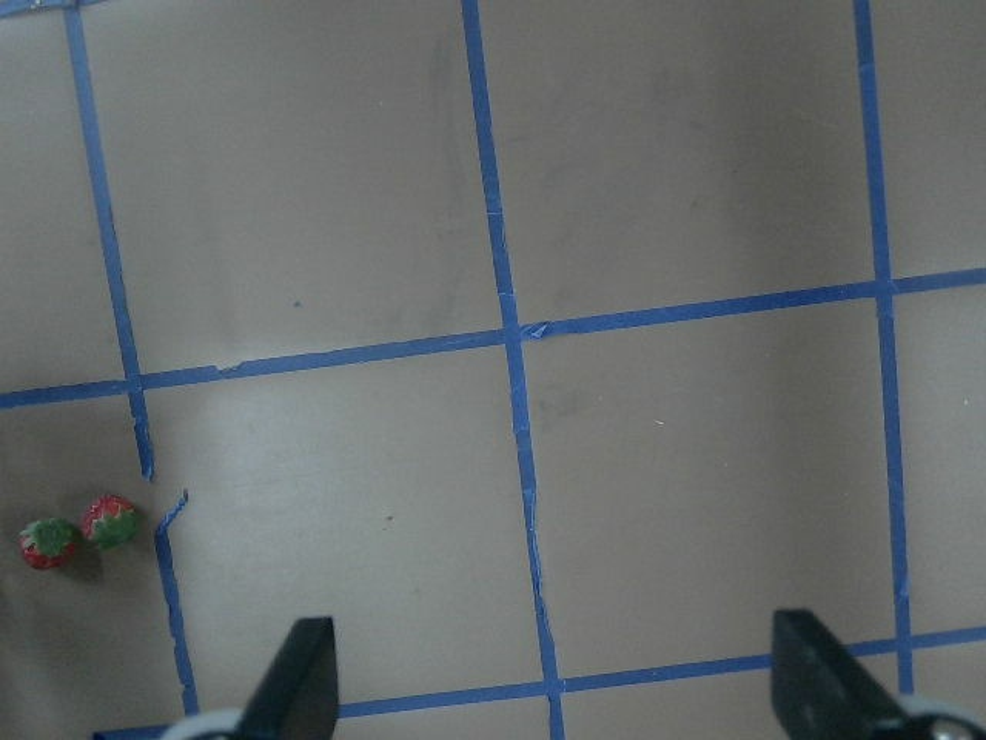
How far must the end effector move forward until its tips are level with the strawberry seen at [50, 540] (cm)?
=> 27.1 cm
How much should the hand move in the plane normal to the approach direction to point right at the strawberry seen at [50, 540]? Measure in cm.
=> 29.0 cm to the left / 7.5 cm down
